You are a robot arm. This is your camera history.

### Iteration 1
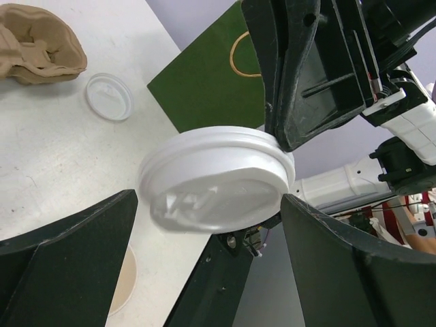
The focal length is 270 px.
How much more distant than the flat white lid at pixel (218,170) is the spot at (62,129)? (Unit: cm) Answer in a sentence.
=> The depth of the spot at (62,129) exceeds that of the flat white lid at pixel (218,170) by 29.6 centimetres.

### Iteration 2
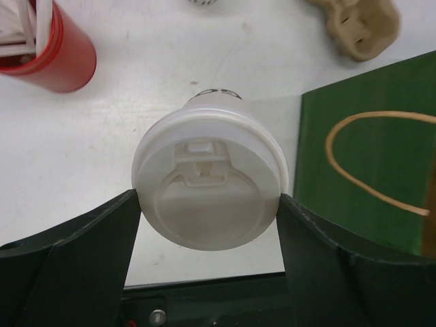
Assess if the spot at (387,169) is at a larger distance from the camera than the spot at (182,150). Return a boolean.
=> true
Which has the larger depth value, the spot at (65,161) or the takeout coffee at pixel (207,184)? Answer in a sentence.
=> Ranking the spot at (65,161) and the takeout coffee at pixel (207,184) by depth, the farther comes out as the spot at (65,161).
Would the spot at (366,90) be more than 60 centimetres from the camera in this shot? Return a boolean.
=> false

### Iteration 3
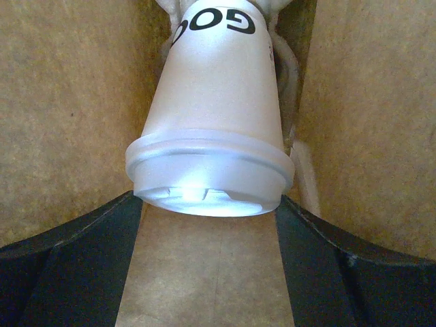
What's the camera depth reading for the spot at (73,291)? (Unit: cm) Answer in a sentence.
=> The spot at (73,291) sits 8.0 centimetres from the camera.
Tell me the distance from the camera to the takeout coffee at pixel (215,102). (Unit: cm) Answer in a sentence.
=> The takeout coffee at pixel (215,102) lies at roughly 12.1 centimetres from the camera.
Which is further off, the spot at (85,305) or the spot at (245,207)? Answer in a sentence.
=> For the spot at (85,305) versus the spot at (245,207), the deeper object is the spot at (245,207).
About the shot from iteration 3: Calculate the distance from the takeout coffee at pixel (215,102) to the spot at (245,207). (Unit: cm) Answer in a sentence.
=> A straight line from the takeout coffee at pixel (215,102) to the spot at (245,207) would be 5.2 centimetres long.
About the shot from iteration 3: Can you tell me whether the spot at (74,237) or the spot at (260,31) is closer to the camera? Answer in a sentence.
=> Between the spot at (74,237) and the spot at (260,31), the one more in the foreground is the spot at (74,237).

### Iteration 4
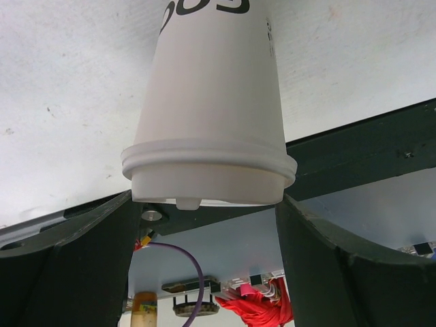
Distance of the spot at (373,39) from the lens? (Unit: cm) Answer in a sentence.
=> The camera is separated from the spot at (373,39) by 20.6 centimetres.
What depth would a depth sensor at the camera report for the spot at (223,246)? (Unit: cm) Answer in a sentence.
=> The distance between the camera and the spot at (223,246) comes out to 53.7 centimetres.
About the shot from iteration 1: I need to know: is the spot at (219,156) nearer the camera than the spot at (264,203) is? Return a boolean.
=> true
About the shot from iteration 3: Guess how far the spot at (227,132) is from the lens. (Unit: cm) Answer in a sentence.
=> The range from the camera to the spot at (227,132) is 10.5 centimetres.
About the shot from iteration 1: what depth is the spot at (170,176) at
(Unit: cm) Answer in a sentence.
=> The distance between the lens and the spot at (170,176) is 12.3 centimetres.
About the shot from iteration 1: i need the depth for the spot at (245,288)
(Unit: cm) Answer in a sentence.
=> Along the camera's viewing axis, the spot at (245,288) is 59.7 centimetres out.
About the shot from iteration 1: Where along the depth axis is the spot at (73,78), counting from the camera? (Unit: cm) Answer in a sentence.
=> The spot at (73,78) sits 40.8 centimetres from the camera.
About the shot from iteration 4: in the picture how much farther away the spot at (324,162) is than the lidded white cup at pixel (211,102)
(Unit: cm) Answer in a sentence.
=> The distance from the camera to the spot at (324,162) exceeds that to the lidded white cup at pixel (211,102) by 21.9 centimetres.
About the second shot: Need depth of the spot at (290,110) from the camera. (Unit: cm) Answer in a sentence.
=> The z-distance from the camera to the spot at (290,110) is 47.6 centimetres.
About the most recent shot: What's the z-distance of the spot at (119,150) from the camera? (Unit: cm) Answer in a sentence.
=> The z-distance from the camera to the spot at (119,150) is 28.5 centimetres.
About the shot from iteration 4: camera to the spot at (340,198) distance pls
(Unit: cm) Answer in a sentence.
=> The distance between the camera and the spot at (340,198) comes out to 41.2 centimetres.
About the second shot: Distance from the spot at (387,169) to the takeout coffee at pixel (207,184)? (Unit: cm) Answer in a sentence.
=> The takeout coffee at pixel (207,184) and the spot at (387,169) are 21.8 centimetres apart.
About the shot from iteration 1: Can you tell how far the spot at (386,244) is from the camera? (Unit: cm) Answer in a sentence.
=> The spot at (386,244) appears at a camera distance of 8.0 centimetres.
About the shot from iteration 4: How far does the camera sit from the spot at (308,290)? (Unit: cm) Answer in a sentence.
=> The distance between the lens and the spot at (308,290) is 9.2 centimetres.
